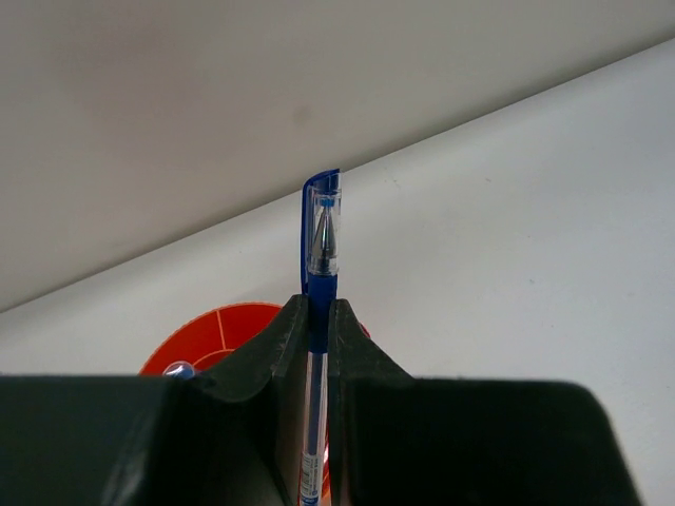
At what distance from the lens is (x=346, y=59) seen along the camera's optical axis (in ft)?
1.223

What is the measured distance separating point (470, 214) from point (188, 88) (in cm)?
29.7

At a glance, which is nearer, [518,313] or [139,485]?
[139,485]

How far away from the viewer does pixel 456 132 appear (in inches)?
19.84

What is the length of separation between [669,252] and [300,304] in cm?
41.6

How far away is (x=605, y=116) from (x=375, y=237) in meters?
0.332

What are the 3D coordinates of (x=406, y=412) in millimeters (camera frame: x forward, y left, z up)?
(33, -6, -12)

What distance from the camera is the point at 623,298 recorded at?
367 mm

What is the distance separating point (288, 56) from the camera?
346mm

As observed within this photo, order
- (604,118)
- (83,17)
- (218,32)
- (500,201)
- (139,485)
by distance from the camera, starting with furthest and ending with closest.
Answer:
(604,118), (500,201), (218,32), (83,17), (139,485)

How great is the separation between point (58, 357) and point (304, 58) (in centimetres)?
35.9

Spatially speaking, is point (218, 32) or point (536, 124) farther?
point (536, 124)

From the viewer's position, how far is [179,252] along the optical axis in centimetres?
44.2

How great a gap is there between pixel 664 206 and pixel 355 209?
0.317 m

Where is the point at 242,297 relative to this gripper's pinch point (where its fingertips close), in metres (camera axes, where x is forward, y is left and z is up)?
(0.256, 0.084, -0.021)

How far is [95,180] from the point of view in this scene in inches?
13.94

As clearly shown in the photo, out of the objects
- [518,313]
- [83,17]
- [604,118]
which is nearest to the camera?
[83,17]

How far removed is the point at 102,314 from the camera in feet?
1.343

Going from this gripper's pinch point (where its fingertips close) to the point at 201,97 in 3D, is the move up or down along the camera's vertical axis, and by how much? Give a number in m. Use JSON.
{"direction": "up", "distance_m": 0.151}

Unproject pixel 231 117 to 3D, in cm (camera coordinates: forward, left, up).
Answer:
(36.7, 9.1, 12.7)

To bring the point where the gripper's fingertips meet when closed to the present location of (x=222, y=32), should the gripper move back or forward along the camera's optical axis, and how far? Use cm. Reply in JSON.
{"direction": "forward", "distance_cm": 15.8}

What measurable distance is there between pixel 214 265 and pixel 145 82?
0.185 metres

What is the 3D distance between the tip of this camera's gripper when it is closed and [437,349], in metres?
0.238

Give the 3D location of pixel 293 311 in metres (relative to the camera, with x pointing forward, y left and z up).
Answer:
(0.128, 0.012, -0.016)

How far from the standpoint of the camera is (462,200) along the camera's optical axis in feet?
1.461

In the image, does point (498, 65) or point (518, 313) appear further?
point (498, 65)

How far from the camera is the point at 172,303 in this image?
0.409 meters
